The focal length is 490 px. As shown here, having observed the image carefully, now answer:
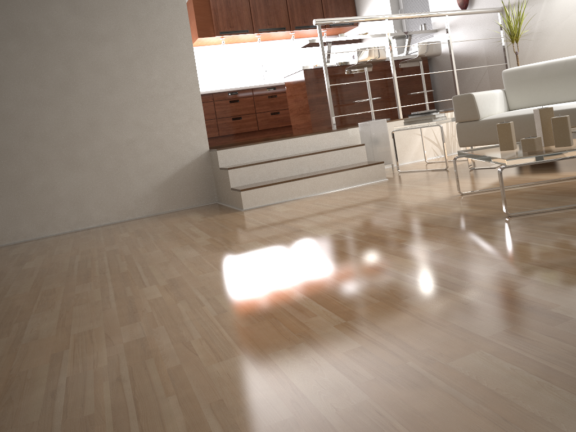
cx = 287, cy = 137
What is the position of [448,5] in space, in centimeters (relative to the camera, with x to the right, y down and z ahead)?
(202, -166, 623)

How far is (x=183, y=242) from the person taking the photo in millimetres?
2665

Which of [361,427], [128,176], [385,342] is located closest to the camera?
[361,427]

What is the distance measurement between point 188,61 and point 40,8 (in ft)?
3.82

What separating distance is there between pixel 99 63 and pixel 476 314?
343 cm

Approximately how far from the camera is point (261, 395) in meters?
0.99

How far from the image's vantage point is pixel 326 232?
2.37 m

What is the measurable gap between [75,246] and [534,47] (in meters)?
4.72

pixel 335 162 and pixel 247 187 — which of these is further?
pixel 335 162

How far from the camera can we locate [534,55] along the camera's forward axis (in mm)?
5172

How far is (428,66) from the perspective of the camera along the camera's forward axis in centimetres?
662

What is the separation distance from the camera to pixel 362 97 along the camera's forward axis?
20.4 feet

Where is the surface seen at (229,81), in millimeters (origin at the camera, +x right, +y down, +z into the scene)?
(-922, -877, 7803)

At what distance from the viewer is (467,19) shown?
597 centimetres

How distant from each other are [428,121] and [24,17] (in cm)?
326

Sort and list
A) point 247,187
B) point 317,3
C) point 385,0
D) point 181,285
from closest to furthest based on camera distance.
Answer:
point 181,285 < point 247,187 < point 385,0 < point 317,3

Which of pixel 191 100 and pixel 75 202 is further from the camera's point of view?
pixel 191 100

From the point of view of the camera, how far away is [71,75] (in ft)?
12.4

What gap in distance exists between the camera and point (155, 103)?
401cm

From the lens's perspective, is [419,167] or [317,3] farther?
[317,3]

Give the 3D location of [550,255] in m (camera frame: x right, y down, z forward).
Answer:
(0.83, 0.37, 1.56)

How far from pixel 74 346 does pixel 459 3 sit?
5.71m

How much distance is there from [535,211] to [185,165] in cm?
274
